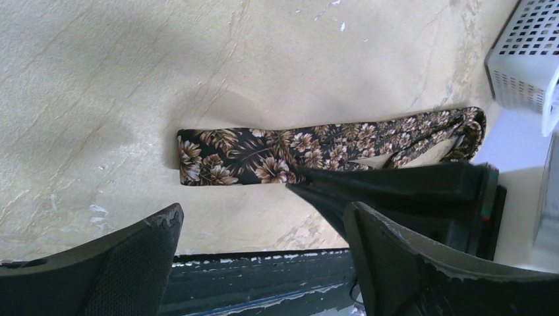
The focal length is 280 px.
In the pointing direction, the distance still to close between the jaws and the fabric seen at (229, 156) is 6.2 cm.
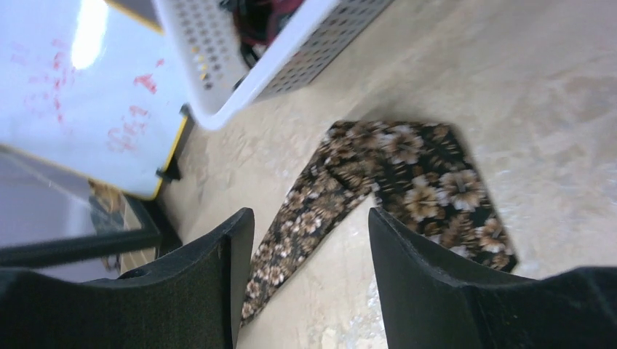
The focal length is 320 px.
In the pointing direction, the distance still to close between the jaws and the whiteboard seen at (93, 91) is 28.1 cm.
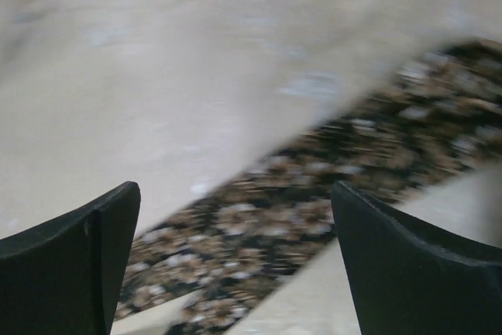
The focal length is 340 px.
In the pointing direction, the distance still to close between the jaws and the fabric seen at (465, 105) is 4.6 cm.
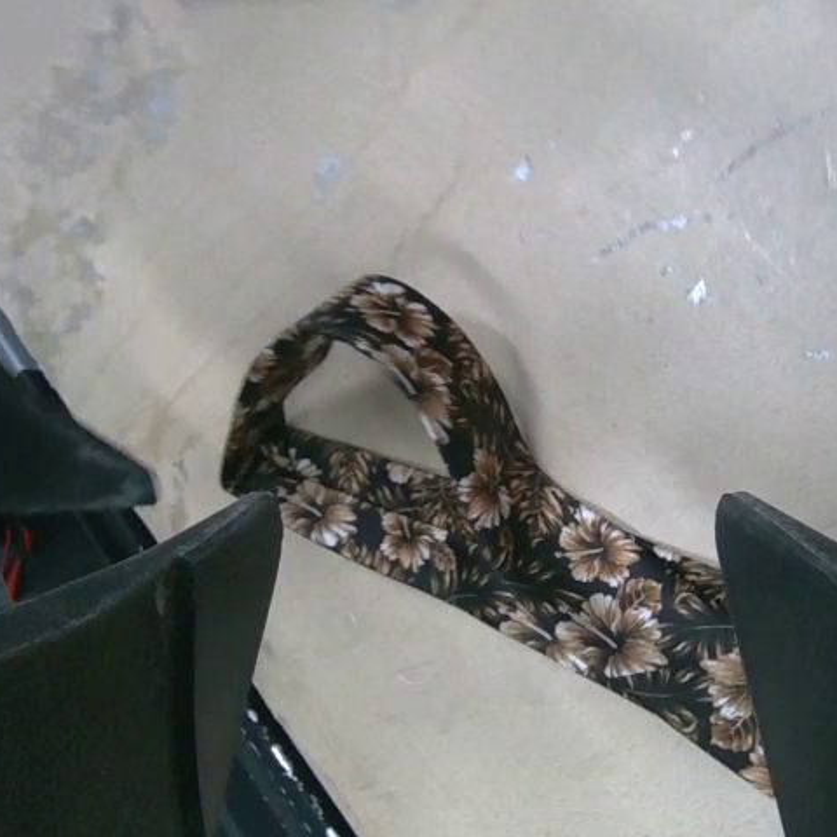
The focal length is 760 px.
In the pointing direction, the distance still to close between the jaws and the fabric seen at (597, 565) is 2.7 cm.
